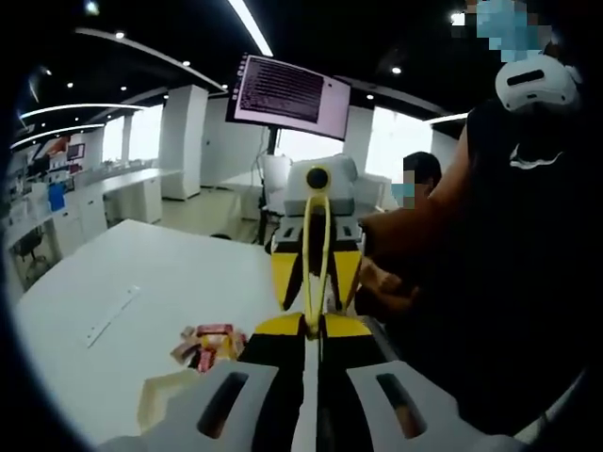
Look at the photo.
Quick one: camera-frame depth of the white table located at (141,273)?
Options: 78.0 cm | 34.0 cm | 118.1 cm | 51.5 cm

51.5 cm

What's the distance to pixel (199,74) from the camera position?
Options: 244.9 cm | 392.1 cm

244.9 cm

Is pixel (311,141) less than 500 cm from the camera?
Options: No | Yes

Yes

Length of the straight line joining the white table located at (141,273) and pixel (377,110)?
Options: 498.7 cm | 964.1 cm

498.7 cm

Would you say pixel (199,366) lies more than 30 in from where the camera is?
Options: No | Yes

No

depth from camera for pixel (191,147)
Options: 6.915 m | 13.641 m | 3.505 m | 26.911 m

3.505 m

